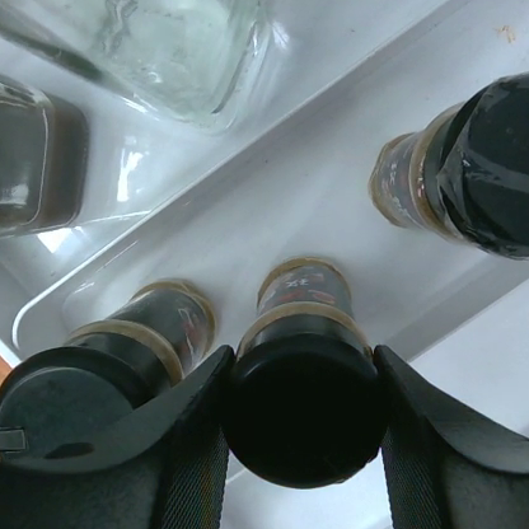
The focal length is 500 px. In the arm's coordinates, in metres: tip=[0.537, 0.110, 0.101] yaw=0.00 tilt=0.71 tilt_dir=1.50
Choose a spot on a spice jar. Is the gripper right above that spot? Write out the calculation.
Spice jar: pixel (300, 420)
Spot straight below the gripper: (306, 356)
Offset right in the image ≈ -0.003 m
Offset up in the image ≈ -0.003 m
Image right, in the arm's axes = (cos(yaw), sin(yaw)) = (cos(0.00), sin(0.00)) = (1.000, 0.000)
Image up, in the arm's axes = (-sin(yaw), cos(yaw)) = (0.000, 1.000)
Move = offset right × image right + offset up × image up = -0.003 × (1.000, 0.000) + (-0.003) × (0.000, 1.000) = (-0.003, -0.003) m
Goal = tip + move = (0.537, 0.110) + (-0.003, -0.003) = (0.534, 0.107) m
Length of the move = √((-0.003)² + (-0.003)²) = 0.004 m
Lined up (within 0.02 m)? 0.004 < 0.02, so yes
